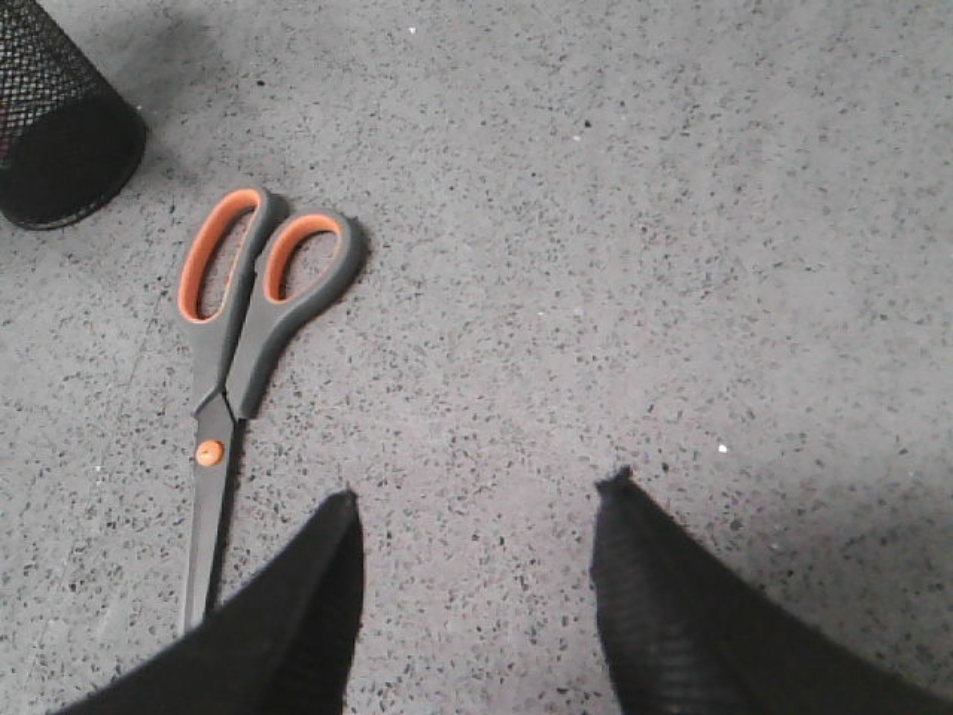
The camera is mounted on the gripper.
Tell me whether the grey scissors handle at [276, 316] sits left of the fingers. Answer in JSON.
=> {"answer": true}
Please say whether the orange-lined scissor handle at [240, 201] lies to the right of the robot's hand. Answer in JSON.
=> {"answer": false}
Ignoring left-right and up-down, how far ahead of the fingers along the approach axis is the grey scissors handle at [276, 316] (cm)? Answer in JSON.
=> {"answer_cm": 17.8}
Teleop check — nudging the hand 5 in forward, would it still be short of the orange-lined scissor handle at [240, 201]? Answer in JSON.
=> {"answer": true}
